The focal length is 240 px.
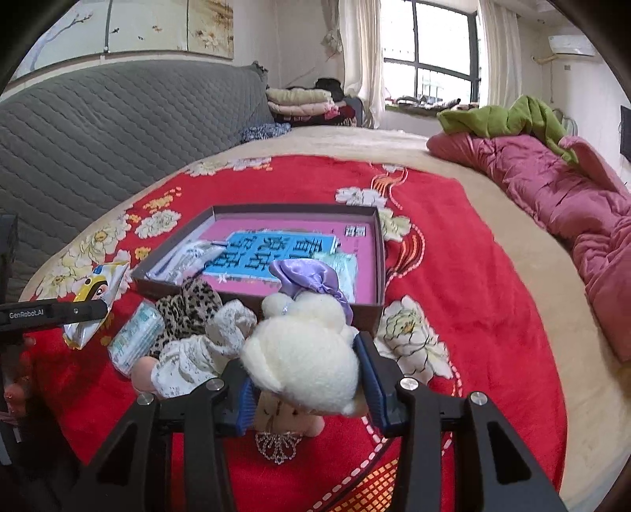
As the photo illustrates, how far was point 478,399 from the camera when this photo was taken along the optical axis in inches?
2.36

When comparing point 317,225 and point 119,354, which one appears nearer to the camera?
point 119,354

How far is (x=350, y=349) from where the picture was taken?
0.10 metres

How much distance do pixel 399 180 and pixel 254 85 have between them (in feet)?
4.87

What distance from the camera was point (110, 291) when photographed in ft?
0.57

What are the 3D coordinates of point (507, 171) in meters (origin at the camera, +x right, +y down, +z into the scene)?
(0.656, -0.351, 0.563)

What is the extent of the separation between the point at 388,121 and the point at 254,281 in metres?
2.80

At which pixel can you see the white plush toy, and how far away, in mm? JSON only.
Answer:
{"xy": [304, 355], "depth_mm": 86}

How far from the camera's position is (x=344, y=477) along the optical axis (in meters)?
0.12

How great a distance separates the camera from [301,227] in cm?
37.9

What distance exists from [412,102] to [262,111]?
1.89 meters

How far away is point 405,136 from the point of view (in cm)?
124.7

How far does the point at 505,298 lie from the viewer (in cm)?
23.3

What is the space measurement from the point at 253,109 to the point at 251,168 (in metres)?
1.08

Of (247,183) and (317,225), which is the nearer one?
(317,225)

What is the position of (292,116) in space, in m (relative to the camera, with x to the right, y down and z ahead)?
(-0.163, -1.247, 1.597)

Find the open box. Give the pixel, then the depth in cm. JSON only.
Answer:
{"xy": [381, 252], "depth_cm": 27.2}

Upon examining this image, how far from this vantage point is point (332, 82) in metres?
2.02

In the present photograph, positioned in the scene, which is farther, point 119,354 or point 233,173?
point 233,173
